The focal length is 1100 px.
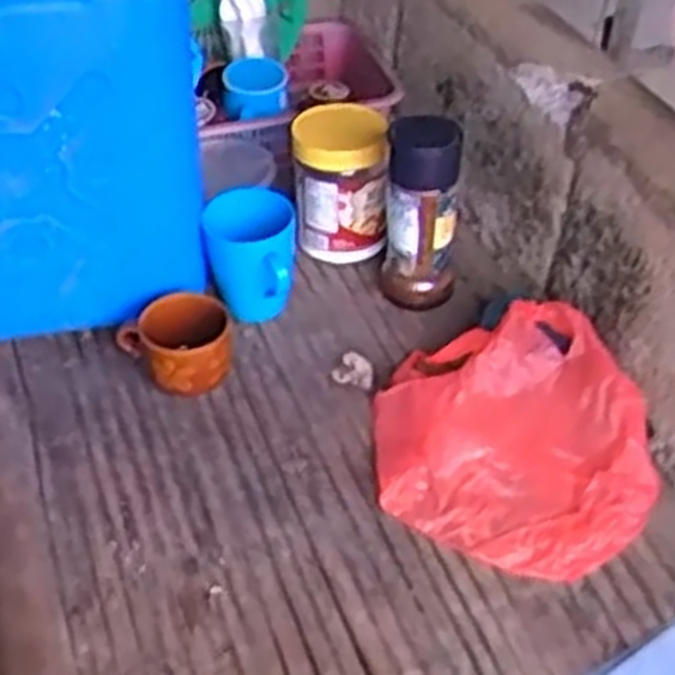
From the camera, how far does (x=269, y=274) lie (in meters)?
1.023

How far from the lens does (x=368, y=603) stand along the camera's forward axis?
84.4 centimetres

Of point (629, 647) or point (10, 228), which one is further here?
point (10, 228)

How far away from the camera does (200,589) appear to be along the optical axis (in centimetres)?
84.2

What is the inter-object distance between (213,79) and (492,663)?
76.2 cm

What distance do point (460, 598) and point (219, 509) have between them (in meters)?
0.209

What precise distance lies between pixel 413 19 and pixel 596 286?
0.443 m

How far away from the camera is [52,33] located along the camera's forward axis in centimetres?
86.0

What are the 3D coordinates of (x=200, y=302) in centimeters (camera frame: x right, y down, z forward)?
(-12.2, -3.2, 97.1)

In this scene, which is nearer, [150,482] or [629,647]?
[629,647]

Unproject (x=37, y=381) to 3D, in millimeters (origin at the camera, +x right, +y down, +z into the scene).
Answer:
(-277, 40, 1005)

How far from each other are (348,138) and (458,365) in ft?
0.838

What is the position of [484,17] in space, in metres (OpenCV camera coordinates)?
(0.158, -0.345, 1.174)

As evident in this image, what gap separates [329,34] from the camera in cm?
139.3

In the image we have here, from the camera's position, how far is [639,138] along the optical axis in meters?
1.023

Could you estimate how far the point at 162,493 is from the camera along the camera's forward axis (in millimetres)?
925

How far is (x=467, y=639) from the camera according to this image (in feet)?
2.704

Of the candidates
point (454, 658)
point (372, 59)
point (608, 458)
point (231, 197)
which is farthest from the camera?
point (372, 59)

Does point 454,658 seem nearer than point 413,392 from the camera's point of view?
Yes

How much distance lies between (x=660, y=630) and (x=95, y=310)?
0.543 metres

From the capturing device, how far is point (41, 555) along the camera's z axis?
0.850 meters

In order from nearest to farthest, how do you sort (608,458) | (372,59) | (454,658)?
(454,658) → (608,458) → (372,59)

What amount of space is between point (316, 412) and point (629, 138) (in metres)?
0.391
